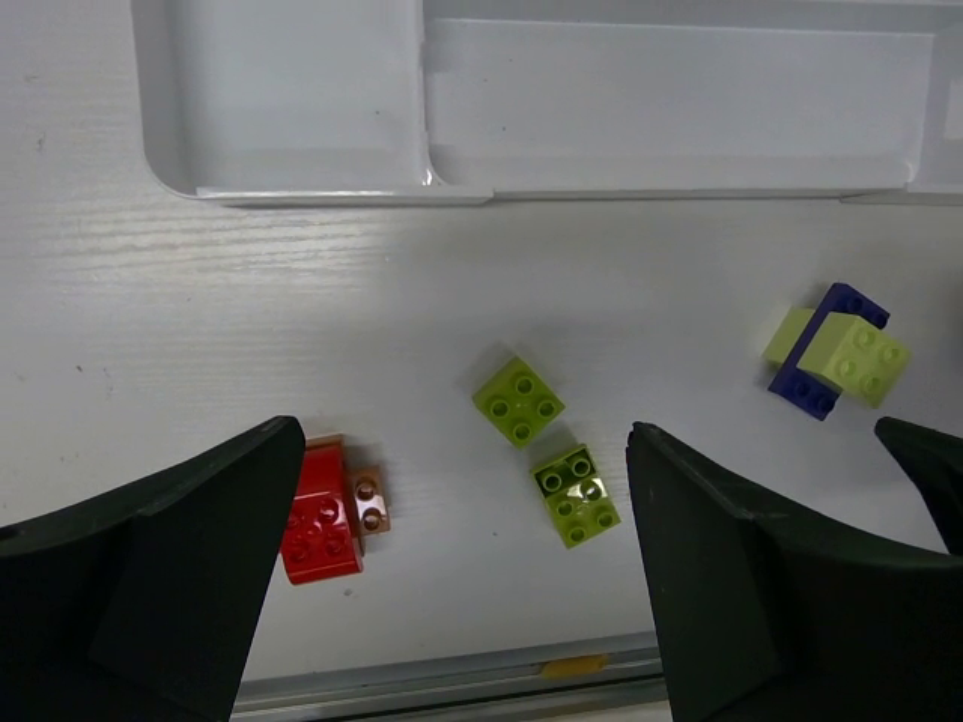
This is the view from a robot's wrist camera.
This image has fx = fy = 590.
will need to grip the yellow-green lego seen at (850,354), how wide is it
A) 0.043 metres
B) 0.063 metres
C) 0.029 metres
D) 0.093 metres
A)

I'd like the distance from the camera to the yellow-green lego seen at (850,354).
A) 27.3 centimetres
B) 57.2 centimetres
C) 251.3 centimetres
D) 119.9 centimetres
A)

